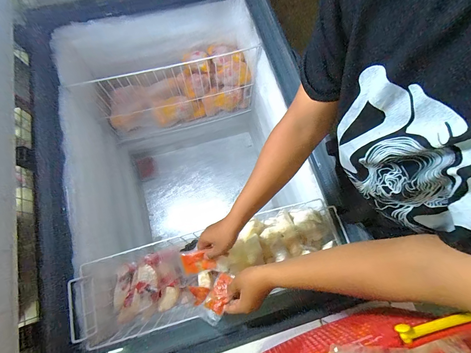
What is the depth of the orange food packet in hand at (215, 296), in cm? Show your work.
Endpoints: (226, 273), (208, 323)
Real size ~ 12.3 cm
Apparent size = sqrt((226 - 208)**2 + (323 - 273)**2) = 53 px
Focal length ~ 230 px
Depth = focal length * real size / apparent size = 230 * 12.3 / 53 = 53.4 cm
